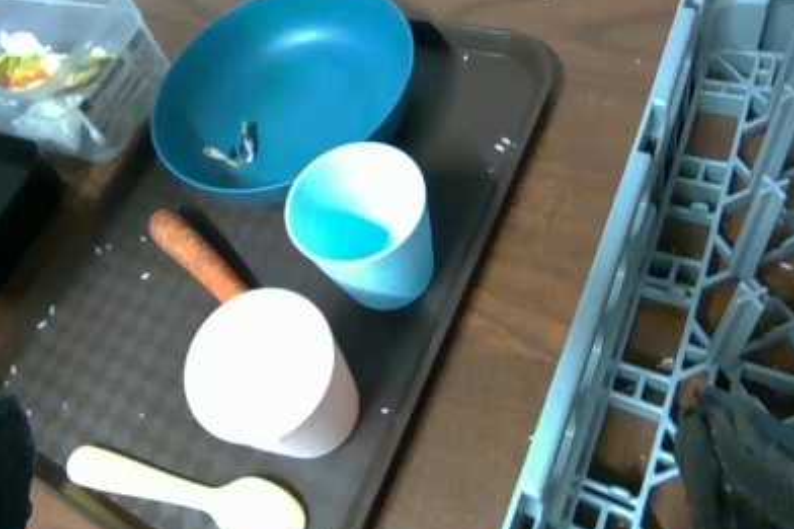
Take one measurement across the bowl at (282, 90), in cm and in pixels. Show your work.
Actual size ≈ 20.1 cm
Edge pixels: (163, 159), (404, 18)
Apparent size = √((404 - 163)² + (159 - 18)²) = 279 px
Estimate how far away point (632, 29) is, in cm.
46.3
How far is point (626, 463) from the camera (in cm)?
31.7
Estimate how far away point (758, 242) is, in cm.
30.7
